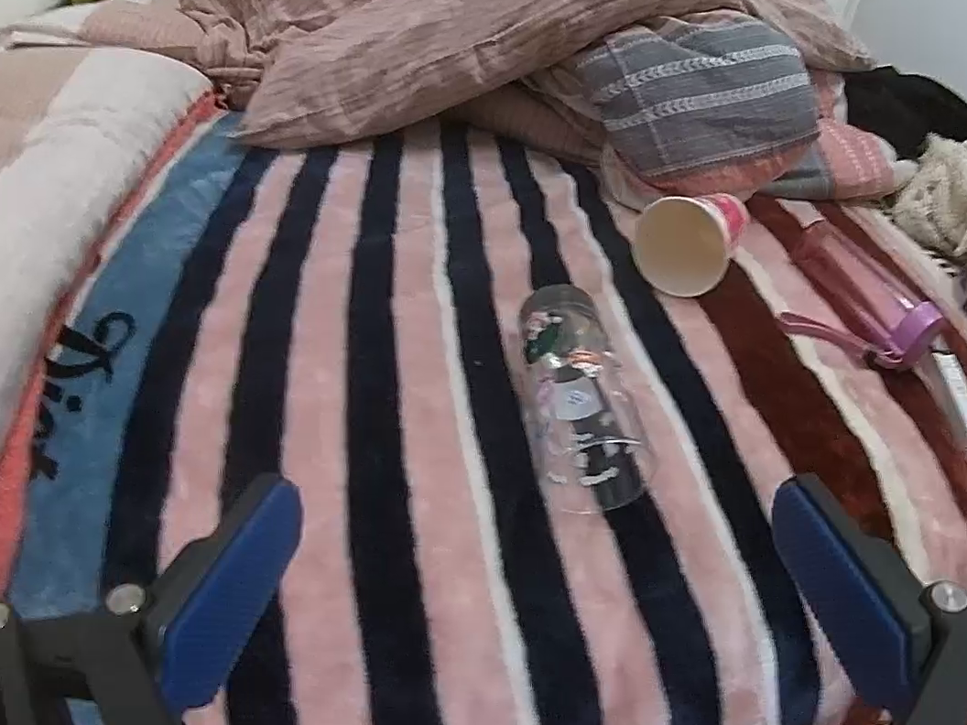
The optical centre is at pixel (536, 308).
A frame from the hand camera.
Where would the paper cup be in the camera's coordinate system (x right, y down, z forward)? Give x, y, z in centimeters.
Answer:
(11.9, -5.8, 43.9)
